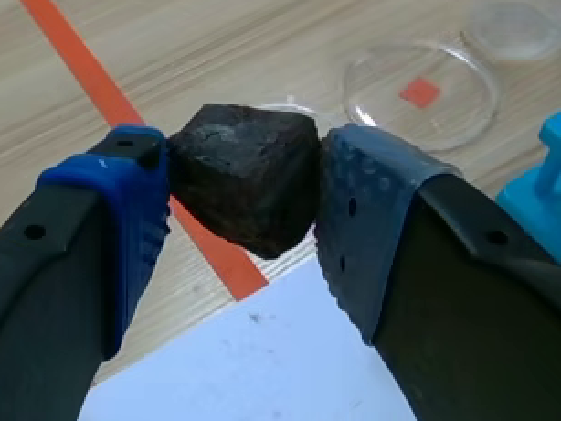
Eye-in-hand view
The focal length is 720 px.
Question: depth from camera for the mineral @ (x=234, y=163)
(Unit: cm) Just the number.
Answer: 13.1

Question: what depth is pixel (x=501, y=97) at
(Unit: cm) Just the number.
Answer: 45.7

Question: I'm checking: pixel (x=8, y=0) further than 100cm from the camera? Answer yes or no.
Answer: no

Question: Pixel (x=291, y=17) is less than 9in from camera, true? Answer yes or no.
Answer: no

